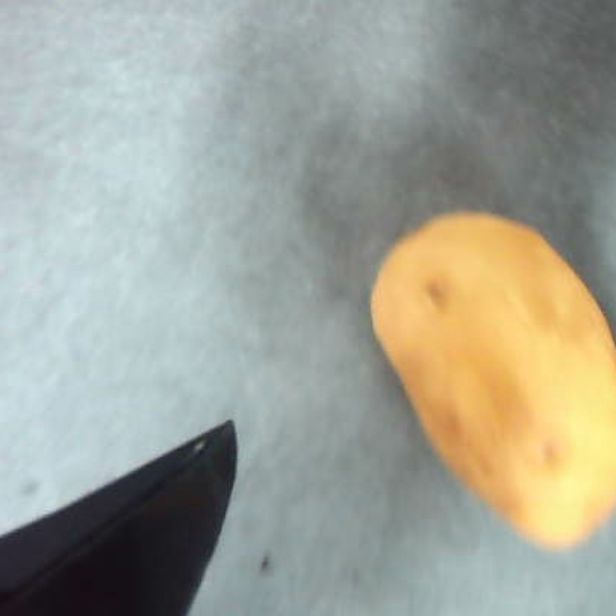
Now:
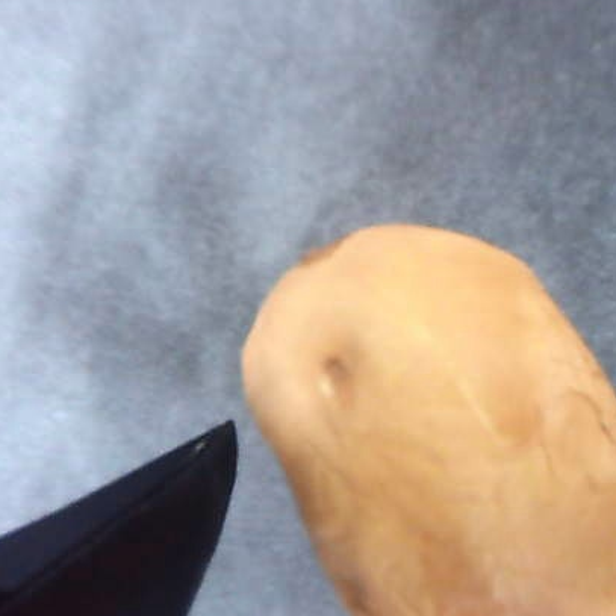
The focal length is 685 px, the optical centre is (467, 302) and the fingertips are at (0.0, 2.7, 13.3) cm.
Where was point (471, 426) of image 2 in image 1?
[516, 317]
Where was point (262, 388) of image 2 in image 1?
[390, 311]
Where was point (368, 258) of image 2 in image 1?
[448, 232]
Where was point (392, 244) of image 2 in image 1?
[461, 224]
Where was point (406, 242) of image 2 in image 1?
[469, 223]
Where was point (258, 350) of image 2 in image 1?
[384, 291]
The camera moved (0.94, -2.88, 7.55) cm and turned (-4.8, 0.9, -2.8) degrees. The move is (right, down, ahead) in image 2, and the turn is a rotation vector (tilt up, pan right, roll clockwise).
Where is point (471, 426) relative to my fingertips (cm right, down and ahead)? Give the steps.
Match in image 1: (516, 317)
Lens distortion: small
Without the rotation = (516, 317) rotated by (4.8, -0.9, 2.8) degrees = (506, 262)
Parallax in y = 262 - 426 = -164 px
Pixels from centre = 262 - 302 = -40 px
Depth = (focal length * move down - pixels from centre * move ahead) / parallax = (685 * (-2.88) - (-40) * 7.55) / (-164) = (-1972.8 - (-302)) / (-164) = -1670.8 / (-164) = 10.2 cm
Right of the camera = (x - centre x) * depth / focal length = (471 - 467) * 10.2 / 685 = 0.1 cm
Down from the camera = (y - centre y) * depth / focal length = (426 - 302) * 10.2 / 685 = 1.8 cm
From the fingertips = (right, down, depth) - fingertips = (0.1, 1.8, 10.2) - (0.0, 2.7, 13.3) = (0.1, -0.9, -3.1) cm
Between the fingers? no
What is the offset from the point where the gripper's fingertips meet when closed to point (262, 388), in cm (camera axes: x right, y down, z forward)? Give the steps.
Match in image 1: (390, 311)
Lens distortion: small
Without the rotation = (390, 311) rotated by (4.8, -0.9, 2.8) degrees = (380, 249)
Parallax in y = 249 - 388 = -139 px
Pixels from centre = 249 - 302 = -53 px
Depth = (focal length * move down - pixels from centre * move ahead) / parallax = (685 * (-2.88) - (-53) * 7.55) / (-139) = (-1972.8 - (-400.15)) / (-139) = -1572.65 / (-139) = 11.3 cm
Right of the camera = (x - centre x) * depth / focal length = (262 - 467) * 11.3 / 685 = -3.4 cm
Down from the camera = (y - centre y) * depth / focal length = (388 - 302) * 11.3 / 685 = 1.4 cm
From the fingertips = (right, down, depth) - fingertips = (-3.4, 1.4, 11.3) - (0.0, 2.7, 13.3) = (-3.4, -1.3, -2.0) cm
Between the fingers? no
